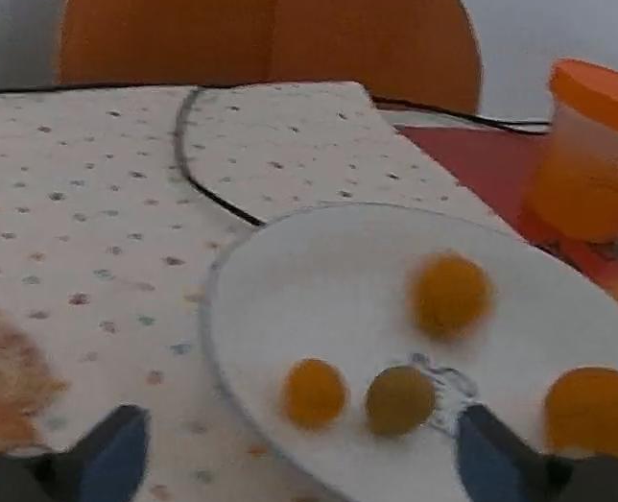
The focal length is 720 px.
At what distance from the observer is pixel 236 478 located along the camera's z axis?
0.794ft

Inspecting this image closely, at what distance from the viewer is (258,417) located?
225 millimetres

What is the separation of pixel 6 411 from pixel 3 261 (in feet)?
0.362

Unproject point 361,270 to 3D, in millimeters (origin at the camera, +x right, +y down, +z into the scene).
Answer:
(25, 9, 340)

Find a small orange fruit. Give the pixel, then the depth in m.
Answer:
(314, 394), 0.258 m

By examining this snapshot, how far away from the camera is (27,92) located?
0.467 metres

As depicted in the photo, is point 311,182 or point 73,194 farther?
point 311,182

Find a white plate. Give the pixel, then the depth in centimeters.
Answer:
[601, 318], 32.5 centimeters

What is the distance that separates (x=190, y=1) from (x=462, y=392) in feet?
1.694

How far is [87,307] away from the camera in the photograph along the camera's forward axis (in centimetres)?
30.2

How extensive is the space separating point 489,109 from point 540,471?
1.146m

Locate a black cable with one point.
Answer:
[230, 207]

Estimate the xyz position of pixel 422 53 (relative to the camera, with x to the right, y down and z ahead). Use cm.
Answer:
(12.8, -22.3, 77.7)

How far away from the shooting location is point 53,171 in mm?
390

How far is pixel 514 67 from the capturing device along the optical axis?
1120 mm

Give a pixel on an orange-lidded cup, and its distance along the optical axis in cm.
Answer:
(601, 155), 44.5 cm

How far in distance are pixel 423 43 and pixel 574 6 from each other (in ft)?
1.239

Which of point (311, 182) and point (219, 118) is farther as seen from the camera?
point (219, 118)

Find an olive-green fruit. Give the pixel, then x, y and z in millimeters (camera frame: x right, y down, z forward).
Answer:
(399, 399), at (34, 55, 261)

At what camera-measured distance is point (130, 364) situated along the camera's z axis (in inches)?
10.93

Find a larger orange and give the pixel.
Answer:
(593,410)

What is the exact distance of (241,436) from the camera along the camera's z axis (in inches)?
10.22

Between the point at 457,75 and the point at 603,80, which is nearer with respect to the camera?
the point at 603,80
